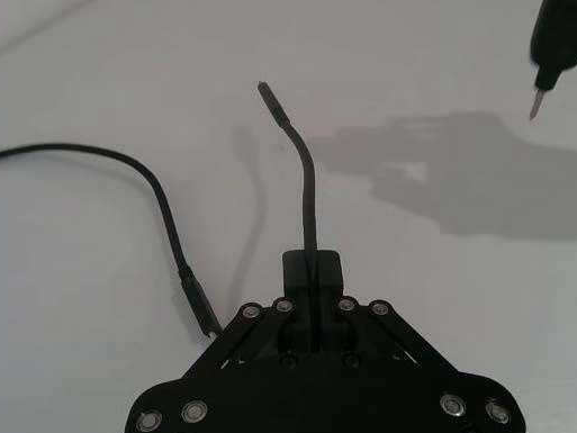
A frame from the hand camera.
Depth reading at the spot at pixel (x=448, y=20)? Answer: ~414 mm
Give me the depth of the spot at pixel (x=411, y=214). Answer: ~252 mm
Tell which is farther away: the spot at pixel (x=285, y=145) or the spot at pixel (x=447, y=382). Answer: the spot at pixel (x=285, y=145)
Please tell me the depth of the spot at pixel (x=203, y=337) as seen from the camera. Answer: ~205 mm
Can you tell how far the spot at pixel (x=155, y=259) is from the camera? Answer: ~232 mm
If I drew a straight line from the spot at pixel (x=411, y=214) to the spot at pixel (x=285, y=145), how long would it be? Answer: ~98 mm
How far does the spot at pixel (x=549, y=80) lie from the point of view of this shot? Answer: ~205 mm
